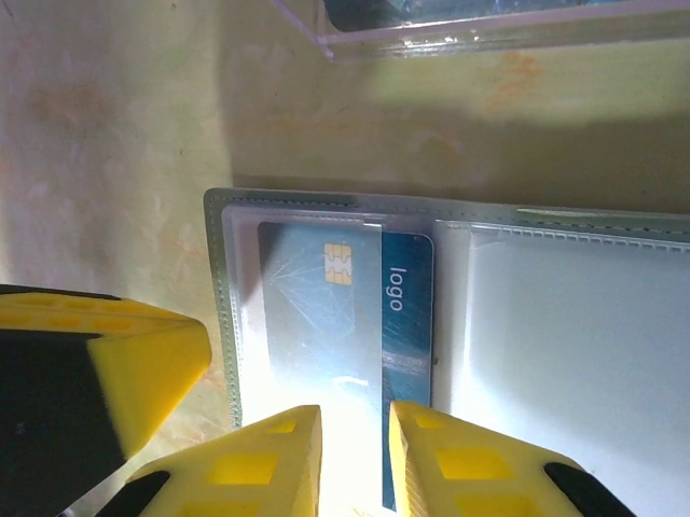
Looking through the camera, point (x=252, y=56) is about 12.6 centimetres away.
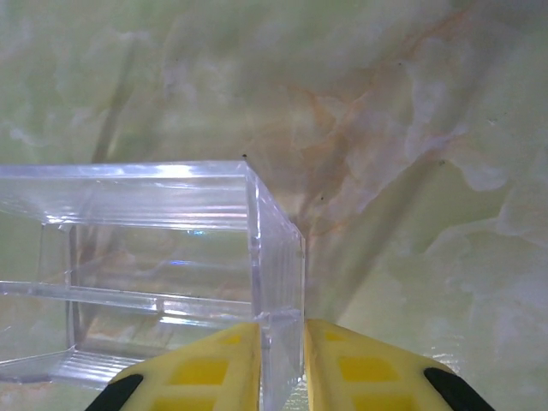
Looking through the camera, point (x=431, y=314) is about 11.8 centimetres away.
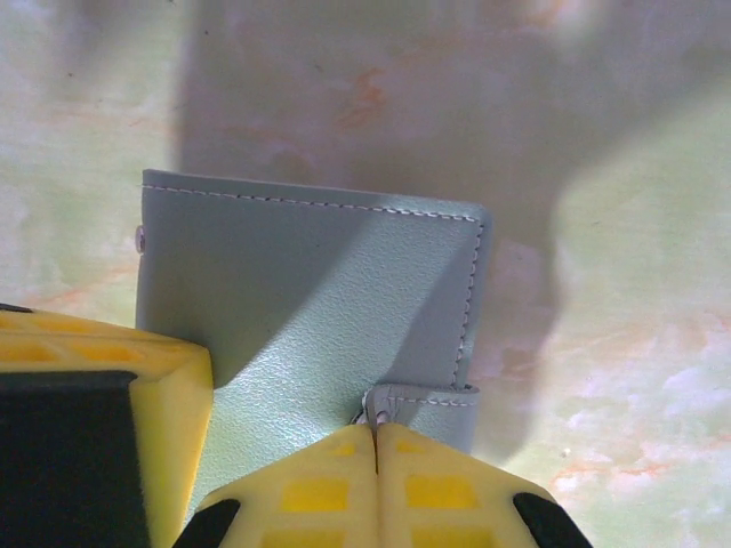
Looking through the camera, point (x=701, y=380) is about 12.3 centimetres away.
